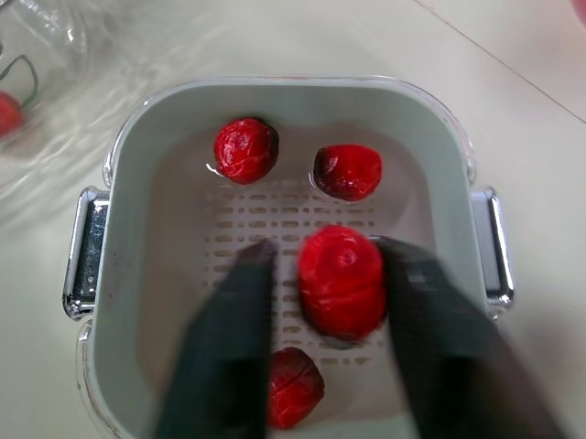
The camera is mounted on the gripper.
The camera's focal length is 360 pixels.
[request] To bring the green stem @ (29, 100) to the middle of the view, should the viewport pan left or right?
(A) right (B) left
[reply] B
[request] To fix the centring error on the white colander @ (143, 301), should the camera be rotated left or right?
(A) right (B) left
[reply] B
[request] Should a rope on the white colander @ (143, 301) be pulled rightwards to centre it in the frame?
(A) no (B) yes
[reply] B
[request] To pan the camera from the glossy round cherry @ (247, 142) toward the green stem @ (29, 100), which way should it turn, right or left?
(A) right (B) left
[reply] B
